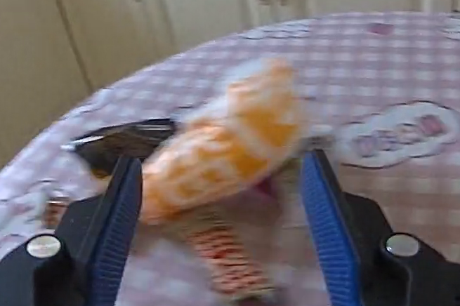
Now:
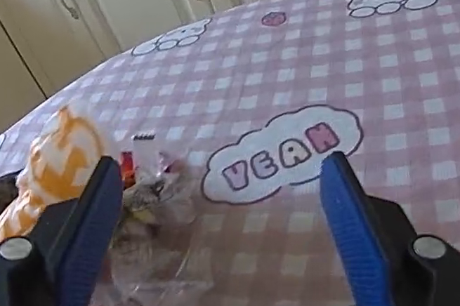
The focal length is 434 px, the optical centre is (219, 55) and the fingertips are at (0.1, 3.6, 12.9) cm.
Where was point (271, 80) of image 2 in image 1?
[384, 76]
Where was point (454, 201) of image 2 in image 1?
out of view
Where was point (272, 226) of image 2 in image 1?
[398, 187]
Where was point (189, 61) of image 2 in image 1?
[305, 51]
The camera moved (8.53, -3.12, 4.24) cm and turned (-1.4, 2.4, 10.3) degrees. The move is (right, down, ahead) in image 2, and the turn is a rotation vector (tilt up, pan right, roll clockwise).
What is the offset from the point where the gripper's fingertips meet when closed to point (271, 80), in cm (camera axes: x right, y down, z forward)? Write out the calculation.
Same point in image 1: (384, 76)
Lens distortion: too large to triangulate
Depth by eye ≈ 30.4 cm
Right of the camera = (x - centre x) × depth / focal length = (271 - 219) × 30.4 / 434 = 3.6 cm
Down from the camera = (y - centre y) × depth / focal length = (80 - 55) × 30.4 / 434 = 1.8 cm
From the fingertips = (right, down, depth) - fingertips = (3.6, 1.8, 30.4) - (0.1, 3.6, 12.9) = (3.5, -1.8, 17.5) cm
Would the fingertips close on that exact spot? no
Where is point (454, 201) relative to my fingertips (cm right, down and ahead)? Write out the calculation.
Same point in image 1: out of view, so can't triangulate
Depth by eye ≈ 17.4 cm
Right of the camera ≈ 11.1 cm
Down from the camera ≈ 6.9 cm
From the fingertips = (right, down, depth) - fingertips = (11.1, 6.9, 17.4) - (0.1, 3.6, 12.9) = (11.0, 3.3, 4.5) cm
Would the fingertips close on that exact spot? no
